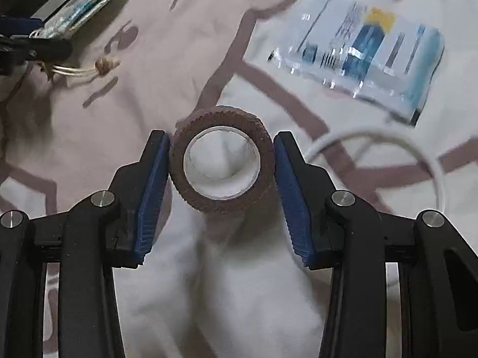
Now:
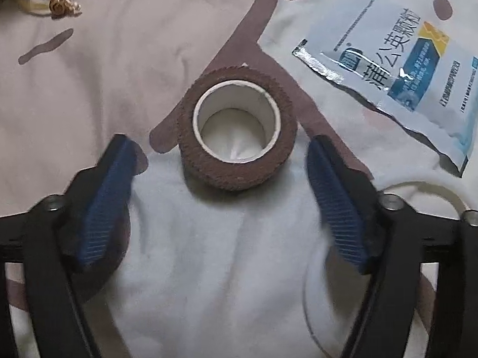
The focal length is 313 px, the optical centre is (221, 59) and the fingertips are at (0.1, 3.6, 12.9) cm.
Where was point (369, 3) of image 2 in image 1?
[323, 7]
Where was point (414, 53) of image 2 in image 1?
[359, 38]
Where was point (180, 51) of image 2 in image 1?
[190, 75]
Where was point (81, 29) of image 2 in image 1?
[123, 75]
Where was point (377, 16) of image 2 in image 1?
[330, 15]
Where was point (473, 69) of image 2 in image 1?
[418, 36]
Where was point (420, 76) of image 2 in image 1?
[364, 54]
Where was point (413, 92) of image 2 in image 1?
[360, 67]
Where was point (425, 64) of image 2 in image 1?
[369, 43]
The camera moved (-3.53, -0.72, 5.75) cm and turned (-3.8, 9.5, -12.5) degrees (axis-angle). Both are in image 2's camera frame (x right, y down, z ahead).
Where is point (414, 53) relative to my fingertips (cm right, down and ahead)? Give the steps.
Match in image 1: (359, 38)
Lens distortion: too large to triangulate
Estimated depth ~ 12.8 cm
Right of the camera ~ 9.1 cm
Down from the camera ~ -0.3 cm
From the fingertips = (right, down, depth) - fingertips = (9.1, -0.3, 12.8) - (0.1, 3.6, 12.9) = (9.0, -3.9, -0.1) cm
Between the fingers? no
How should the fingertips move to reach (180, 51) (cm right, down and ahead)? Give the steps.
Match in image 1: (190, 75)
Lens distortion: small
Without the rotation = (190, 75) rotated by (3.8, -9.5, 12.5) degrees = (136, 41)
Disparity in x = 136 - 180 = -44 px
Pixels from centre = 136 - 221 = -85 px
Depth = (focal length * move right - pixels from centre * move ahead) / disparity = (313 * (-3.53) - (-85) * 5.75) / (-44) = (-1104.89 - (-488.75)) / (-44) = -616.14 / (-44) = 14.0 cm
Right of the camera = (x - centre x) * depth / focal length = (180 - 221) * 14.0 / 313 = -1.8 cm
Down from the camera = (y - centre y) * depth / focal length = (51 - 59) * 14.0 / 313 = -0.4 cm
From the fingertips = (right, down, depth) - fingertips = (-1.8, -0.4, 14.0) - (0.1, 3.6, 12.9) = (-1.9, -4.0, 1.1) cm
Between the fingers? no
